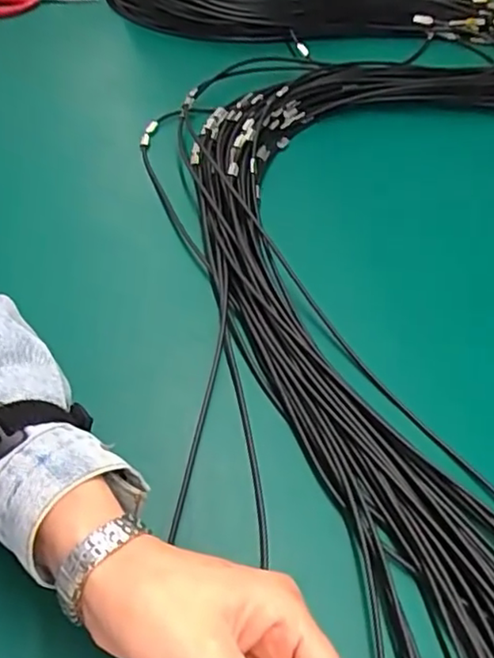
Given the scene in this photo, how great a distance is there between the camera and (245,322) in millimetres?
471

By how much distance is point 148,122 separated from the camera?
61.5cm

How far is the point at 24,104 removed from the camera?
694mm

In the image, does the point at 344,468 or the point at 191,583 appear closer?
the point at 191,583

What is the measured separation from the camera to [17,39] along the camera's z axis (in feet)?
2.361

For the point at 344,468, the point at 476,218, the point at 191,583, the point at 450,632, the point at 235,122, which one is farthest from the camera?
the point at 476,218

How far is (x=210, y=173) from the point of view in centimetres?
55.5

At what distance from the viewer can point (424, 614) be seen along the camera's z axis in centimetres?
36.1

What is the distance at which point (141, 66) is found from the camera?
2.243 ft

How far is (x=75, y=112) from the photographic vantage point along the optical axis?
0.651m

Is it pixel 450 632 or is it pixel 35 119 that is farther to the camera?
pixel 35 119

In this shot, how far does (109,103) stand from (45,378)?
39.2 cm

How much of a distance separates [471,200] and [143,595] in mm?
565

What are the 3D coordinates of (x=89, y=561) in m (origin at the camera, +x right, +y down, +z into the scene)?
(-0.064, 0.095, 0.252)

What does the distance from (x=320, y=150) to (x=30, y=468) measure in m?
0.505

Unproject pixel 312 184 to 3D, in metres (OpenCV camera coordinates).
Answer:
(0.073, -0.162, 0.710)

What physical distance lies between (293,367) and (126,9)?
559 mm

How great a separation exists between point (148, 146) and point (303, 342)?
0.923 ft

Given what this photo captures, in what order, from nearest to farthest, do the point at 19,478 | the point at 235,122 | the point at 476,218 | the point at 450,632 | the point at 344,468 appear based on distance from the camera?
the point at 19,478, the point at 450,632, the point at 344,468, the point at 235,122, the point at 476,218

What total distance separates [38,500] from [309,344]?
229mm

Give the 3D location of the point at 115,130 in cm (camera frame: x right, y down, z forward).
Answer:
(-13.1, -19.7, 62.2)

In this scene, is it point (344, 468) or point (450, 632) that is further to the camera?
point (344, 468)

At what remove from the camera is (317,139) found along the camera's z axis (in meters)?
0.674
